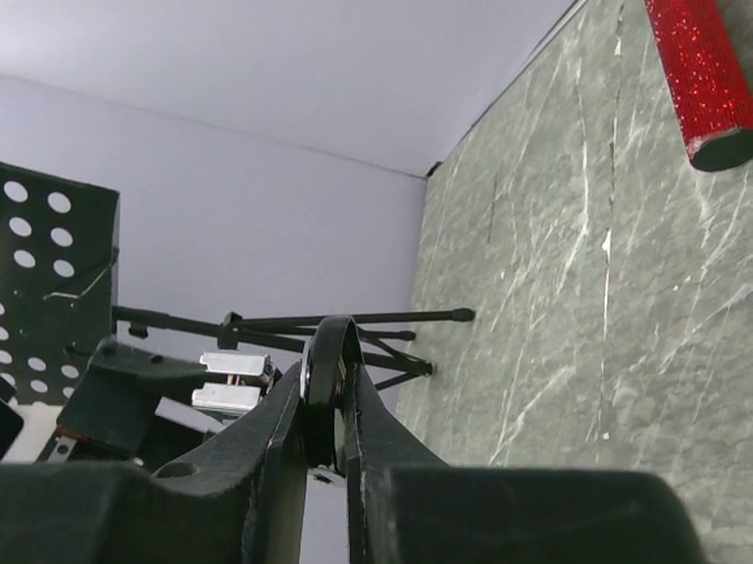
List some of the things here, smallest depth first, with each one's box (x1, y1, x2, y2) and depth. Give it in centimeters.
red glitter cylinder: [645, 0, 753, 172], 31.5 cm
black tripod stand: [113, 305, 476, 391], 69.4 cm

